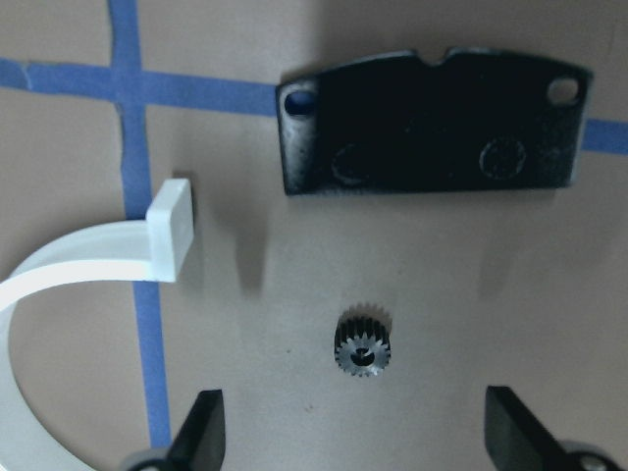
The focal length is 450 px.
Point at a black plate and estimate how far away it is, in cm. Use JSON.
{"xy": [432, 122], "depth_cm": 13.3}
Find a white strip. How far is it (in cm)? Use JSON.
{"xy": [88, 256], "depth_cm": 14.6}
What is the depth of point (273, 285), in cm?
17.3
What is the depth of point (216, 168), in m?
0.153
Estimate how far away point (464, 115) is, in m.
0.132
